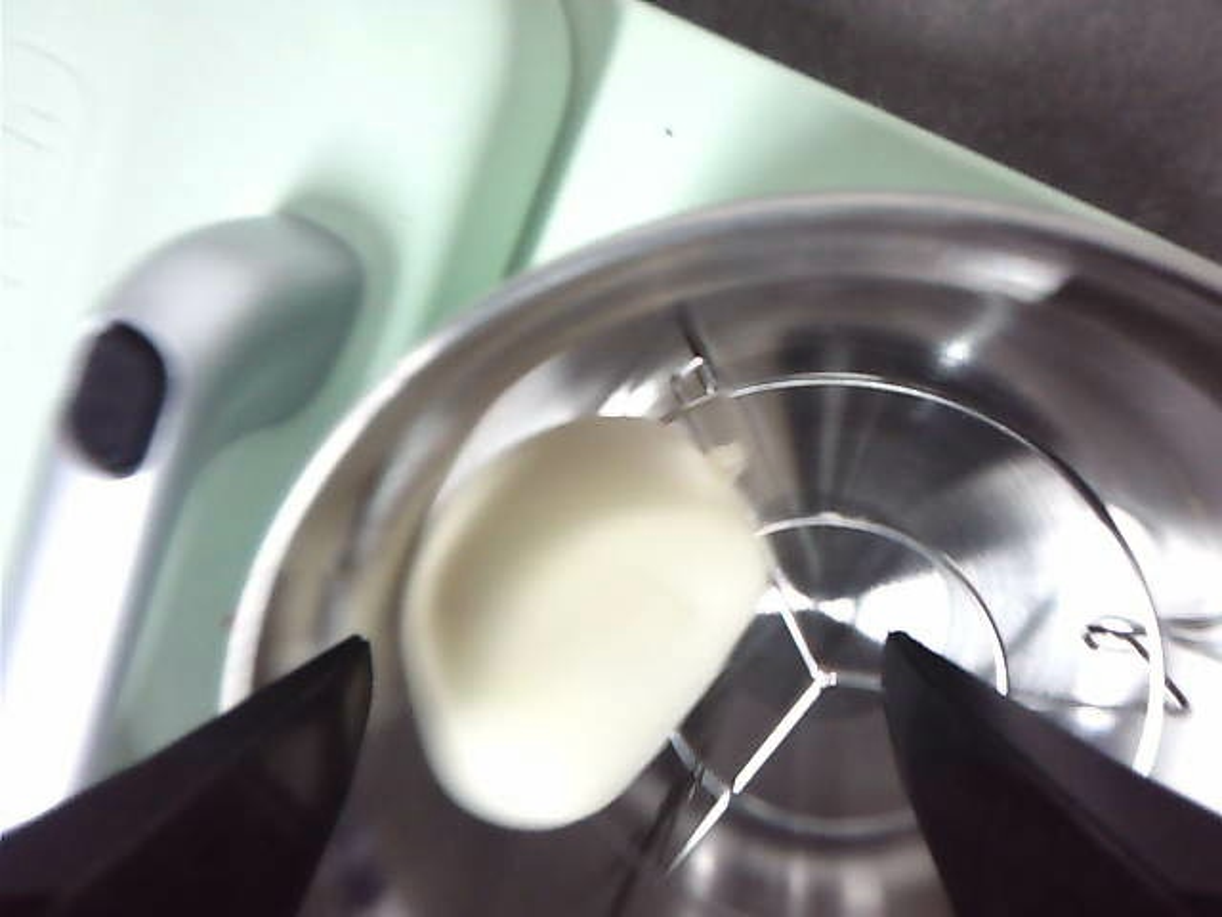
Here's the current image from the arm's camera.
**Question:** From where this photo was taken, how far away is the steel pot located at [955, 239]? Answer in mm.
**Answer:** 118 mm

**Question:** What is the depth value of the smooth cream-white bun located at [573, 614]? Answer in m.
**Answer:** 0.124 m

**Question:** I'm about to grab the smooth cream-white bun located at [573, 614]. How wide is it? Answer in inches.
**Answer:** 2.6 in

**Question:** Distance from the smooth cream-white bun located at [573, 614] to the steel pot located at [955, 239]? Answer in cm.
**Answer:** 7.4 cm

